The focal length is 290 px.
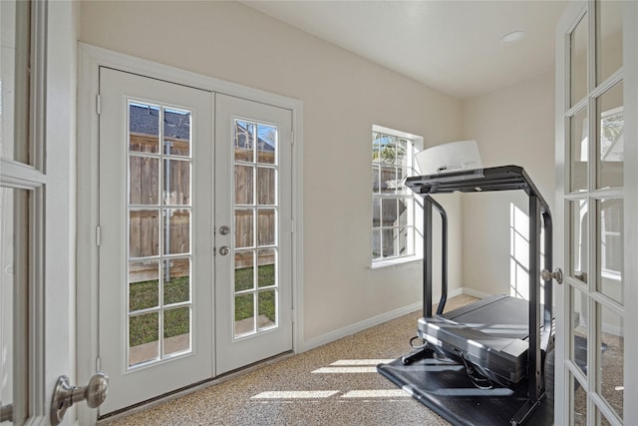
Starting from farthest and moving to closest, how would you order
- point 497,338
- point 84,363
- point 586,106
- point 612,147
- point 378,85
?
1. point 378,85
2. point 497,338
3. point 84,363
4. point 586,106
5. point 612,147

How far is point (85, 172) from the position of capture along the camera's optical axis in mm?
1677

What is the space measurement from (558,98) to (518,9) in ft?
5.02

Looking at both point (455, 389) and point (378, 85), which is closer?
point (455, 389)

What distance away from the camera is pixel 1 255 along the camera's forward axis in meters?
0.43

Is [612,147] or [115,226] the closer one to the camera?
[612,147]

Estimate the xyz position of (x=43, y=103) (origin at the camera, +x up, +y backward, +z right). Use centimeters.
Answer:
(20, -52, -49)

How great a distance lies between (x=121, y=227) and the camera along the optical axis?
1785mm

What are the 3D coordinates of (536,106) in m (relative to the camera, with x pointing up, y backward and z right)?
(1.27, -3.48, 2.59)

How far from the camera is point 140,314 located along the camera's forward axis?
1.87 m

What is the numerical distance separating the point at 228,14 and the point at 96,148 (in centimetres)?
135

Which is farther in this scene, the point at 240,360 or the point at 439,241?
the point at 439,241

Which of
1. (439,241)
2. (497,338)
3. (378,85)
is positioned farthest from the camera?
(439,241)

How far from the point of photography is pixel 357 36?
2.65 meters

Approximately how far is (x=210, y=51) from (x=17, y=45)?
6.15 feet

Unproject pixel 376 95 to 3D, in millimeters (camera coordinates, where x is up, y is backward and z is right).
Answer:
(1267, -3160, 618)

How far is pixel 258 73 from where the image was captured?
7.61ft

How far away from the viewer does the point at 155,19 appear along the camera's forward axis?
189 centimetres

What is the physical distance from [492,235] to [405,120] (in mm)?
1946

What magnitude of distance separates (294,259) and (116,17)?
201cm

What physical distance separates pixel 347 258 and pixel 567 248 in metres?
1.83

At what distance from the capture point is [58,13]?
0.58 meters

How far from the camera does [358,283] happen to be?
9.83ft
